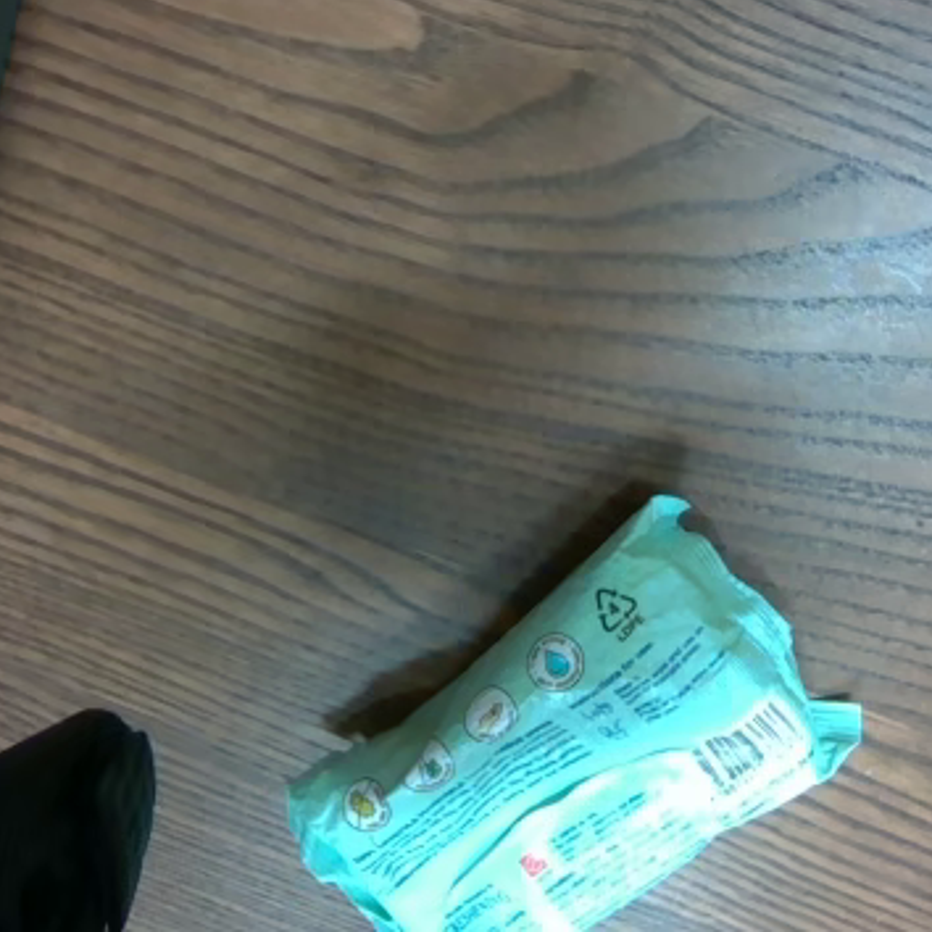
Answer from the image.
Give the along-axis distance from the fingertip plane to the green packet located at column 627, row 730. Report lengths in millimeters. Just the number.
76
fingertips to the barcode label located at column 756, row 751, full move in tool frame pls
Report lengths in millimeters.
right by 49, down by 75 and forward by 77
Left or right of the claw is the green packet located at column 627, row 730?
right
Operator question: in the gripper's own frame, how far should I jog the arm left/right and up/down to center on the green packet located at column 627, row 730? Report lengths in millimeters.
right by 19 and down by 68
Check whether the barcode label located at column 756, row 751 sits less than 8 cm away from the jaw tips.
no
